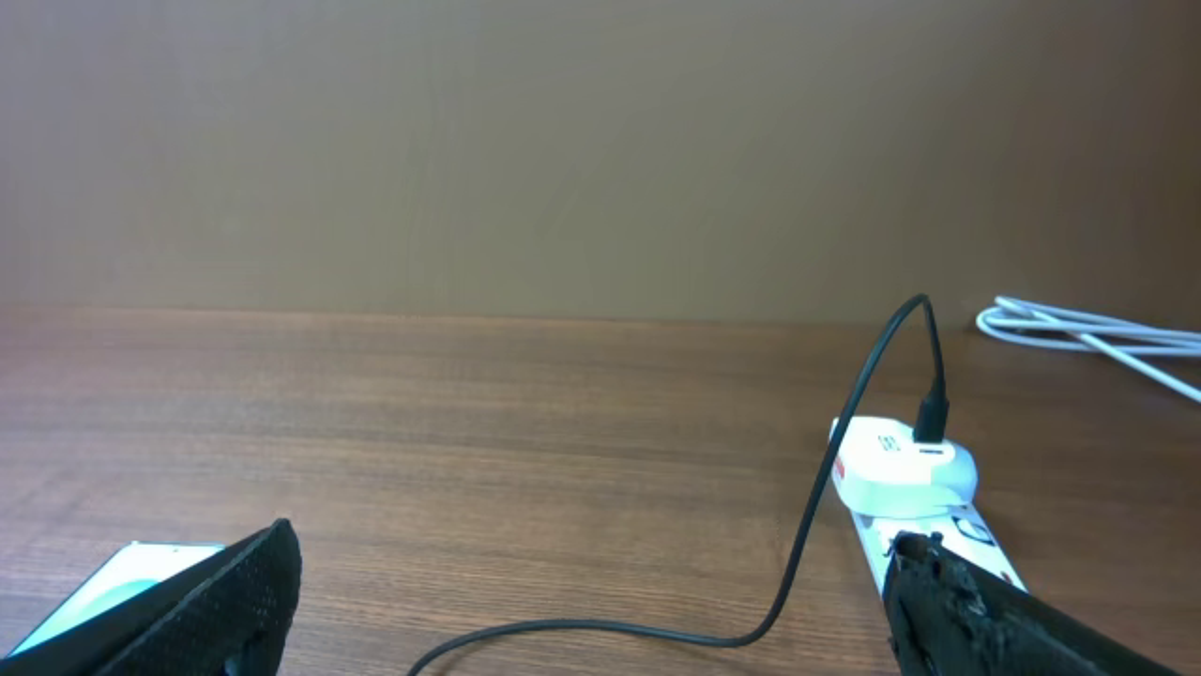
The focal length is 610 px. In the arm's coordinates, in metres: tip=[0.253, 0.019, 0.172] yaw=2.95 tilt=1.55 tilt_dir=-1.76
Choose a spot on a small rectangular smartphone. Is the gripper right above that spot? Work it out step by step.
Small rectangular smartphone: at (147, 562)
Where the gripper would land: below the picture
Gap right in the picture ≈ -0.255 m
Gap up in the picture ≈ 0.179 m
Picture right, in the arm's axes = (cos(yaw), sin(yaw)) = (cos(2.95), sin(2.95)) = (-0.982, 0.190)
Picture up, in the arm's axes = (-sin(yaw), cos(yaw)) = (-0.190, -0.982)
Move = gap right × picture right + gap up × picture up = -0.255 × (-0.982, 0.190) + 0.179 × (-0.190, -0.982) = (0.216, -0.224) m
Goal = tip + move = (0.253, 0.019) + (0.216, -0.224) = (0.469, -0.205) m
Distance to move = √(0.216² + (-0.224)²) = 0.311 m
Lined up (within 0.02 m)? 0.311 ≥ 0.02, so no
